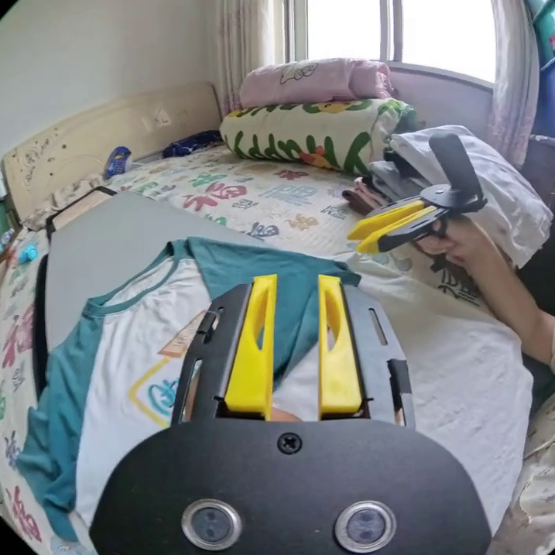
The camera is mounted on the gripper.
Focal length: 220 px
Question: How far off is the spot at (x=139, y=282) from whoever took this picture?
1: 68 cm 2: 19 cm 3: 36 cm 4: 130 cm
Answer: 1

Question: whats closer to the camera the spot at (x=206, y=140) or the spot at (x=246, y=171)
1: the spot at (x=206, y=140) 2: the spot at (x=246, y=171)
Answer: 2

Question: Give me the range from the camera to the spot at (x=386, y=139).
1: 33 cm 2: 106 cm 3: 59 cm
Answer: 2

Question: I want to know how far the spot at (x=306, y=91) is from the camera.
1: 29 cm 2: 62 cm 3: 136 cm
Answer: 3

Question: How far back from the lens is the spot at (x=356, y=110)?
1: 53 cm 2: 165 cm 3: 77 cm 4: 113 cm
Answer: 4

Question: is the spot at (x=207, y=138) closer than 700 cm to the camera
1: No 2: Yes
Answer: 2

